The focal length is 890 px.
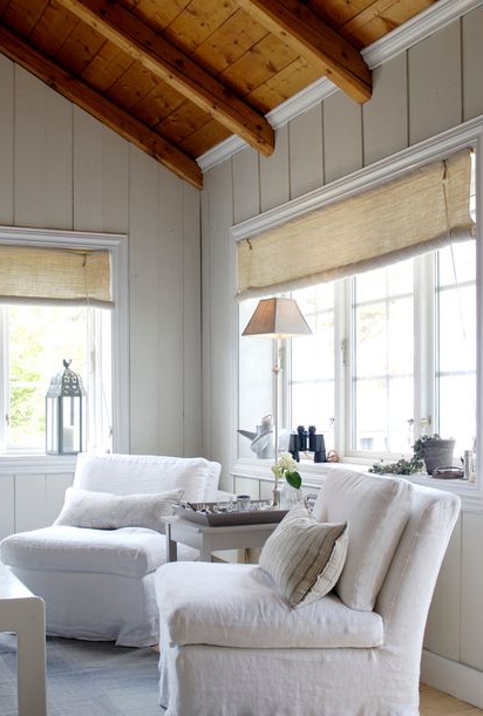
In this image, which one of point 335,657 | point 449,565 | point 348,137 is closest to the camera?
point 335,657

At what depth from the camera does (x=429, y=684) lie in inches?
138

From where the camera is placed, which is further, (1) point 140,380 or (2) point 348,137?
(1) point 140,380

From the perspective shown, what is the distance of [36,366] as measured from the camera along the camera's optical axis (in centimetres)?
537

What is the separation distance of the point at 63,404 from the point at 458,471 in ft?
8.69

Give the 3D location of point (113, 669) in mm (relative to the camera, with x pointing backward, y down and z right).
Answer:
(-3671, 1294, -533)

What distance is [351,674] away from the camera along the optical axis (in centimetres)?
291

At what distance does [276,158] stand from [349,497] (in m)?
2.21

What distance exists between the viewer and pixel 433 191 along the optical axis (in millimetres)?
3577

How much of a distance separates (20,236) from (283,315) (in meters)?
1.88

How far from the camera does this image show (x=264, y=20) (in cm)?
381

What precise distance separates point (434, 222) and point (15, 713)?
95.5 inches

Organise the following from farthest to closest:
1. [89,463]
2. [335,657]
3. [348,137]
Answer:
1. [89,463]
2. [348,137]
3. [335,657]

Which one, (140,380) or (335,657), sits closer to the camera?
(335,657)

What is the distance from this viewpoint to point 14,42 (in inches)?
203

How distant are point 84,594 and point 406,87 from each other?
266 cm

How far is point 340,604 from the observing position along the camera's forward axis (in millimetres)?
2963

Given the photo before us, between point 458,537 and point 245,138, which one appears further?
point 245,138

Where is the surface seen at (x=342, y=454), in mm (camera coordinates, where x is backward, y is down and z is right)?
(-4436, 478, 504)

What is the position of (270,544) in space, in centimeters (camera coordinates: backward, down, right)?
(-326, 68, 11)

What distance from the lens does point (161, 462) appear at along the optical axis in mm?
4796

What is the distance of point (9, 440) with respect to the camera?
5.30 m

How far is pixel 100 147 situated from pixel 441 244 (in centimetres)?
264
